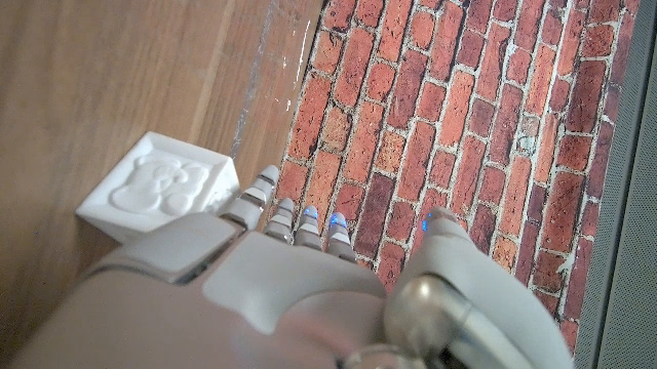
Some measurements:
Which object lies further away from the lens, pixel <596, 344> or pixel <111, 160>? pixel <596, 344>
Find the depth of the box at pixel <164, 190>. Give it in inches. 4.5
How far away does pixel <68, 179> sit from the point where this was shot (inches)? 3.9
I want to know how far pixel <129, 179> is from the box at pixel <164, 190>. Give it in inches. 0.7
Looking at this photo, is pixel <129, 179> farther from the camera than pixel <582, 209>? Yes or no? no
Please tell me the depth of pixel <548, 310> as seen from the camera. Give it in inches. 22.0
